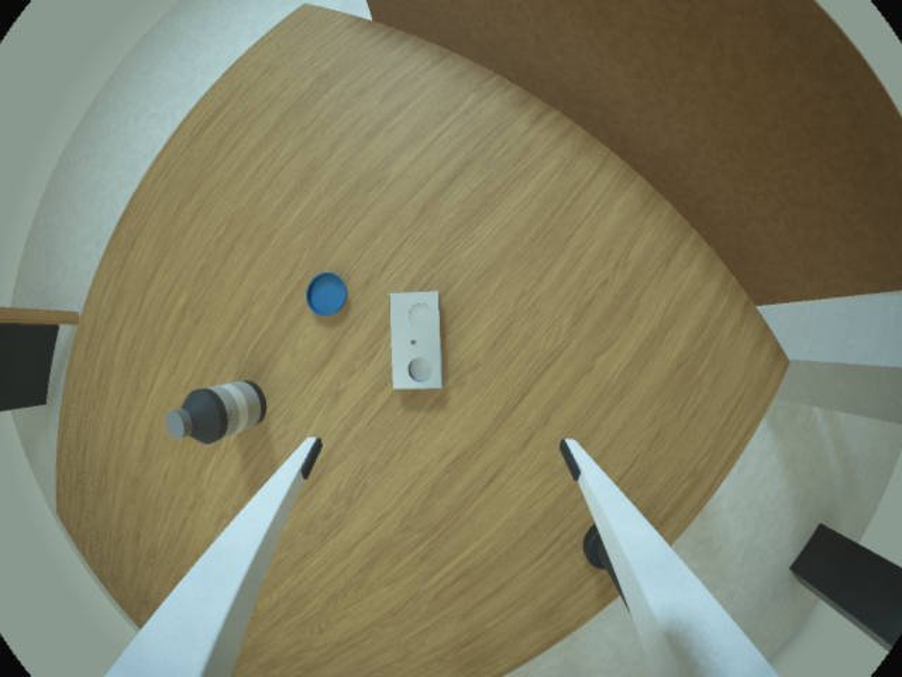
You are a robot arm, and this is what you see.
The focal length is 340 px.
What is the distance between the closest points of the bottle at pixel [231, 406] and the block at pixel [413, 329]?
about 18.2cm
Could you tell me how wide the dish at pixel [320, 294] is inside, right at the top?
about 4.9cm
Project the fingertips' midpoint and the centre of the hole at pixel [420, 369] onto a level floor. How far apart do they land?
about 4.0cm
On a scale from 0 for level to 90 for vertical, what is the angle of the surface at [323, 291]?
about 0°
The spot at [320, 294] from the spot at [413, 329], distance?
about 12.8cm
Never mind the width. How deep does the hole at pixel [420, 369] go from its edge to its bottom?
about 1.7cm
